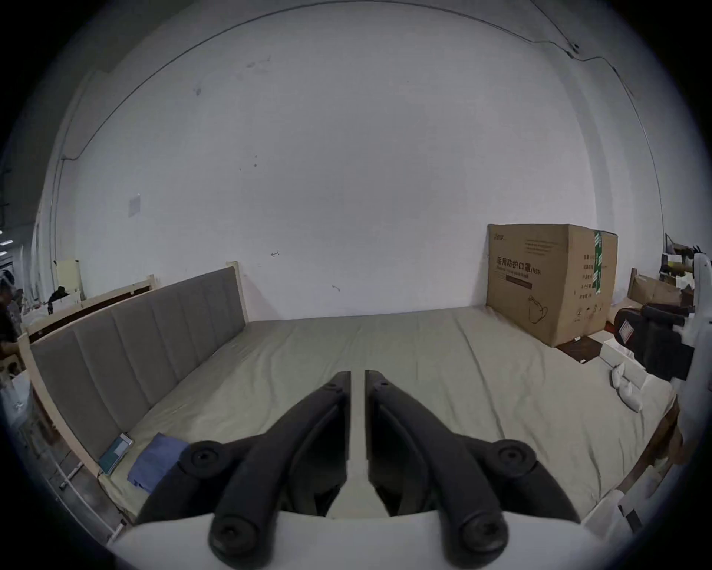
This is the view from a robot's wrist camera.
Point x=444, y=275 sits 115 centimetres from the camera.
From point x=422, y=239 to point x=395, y=268 it is 23 centimetres.
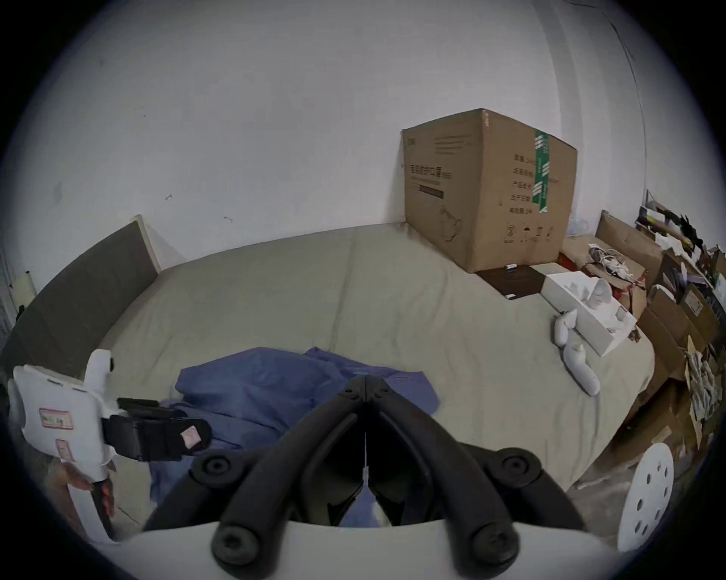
Point x=190, y=178 sits 75 centimetres from the camera.
From point x=448, y=153 to point x=404, y=260 it is 40 centimetres.
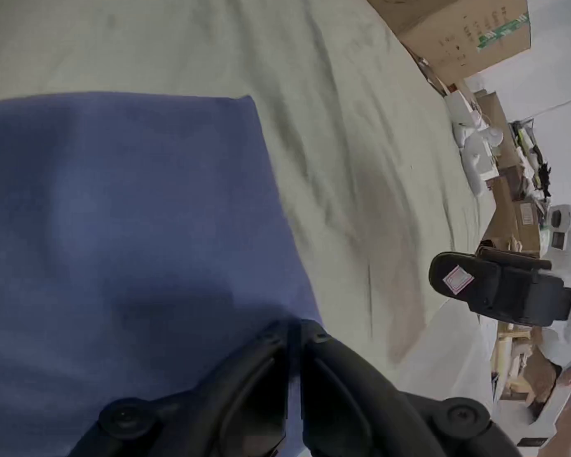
Point x=218, y=280 sits 11 centimetres from the camera.
From point x=218, y=280 to point x=150, y=335 it is 4 centimetres.
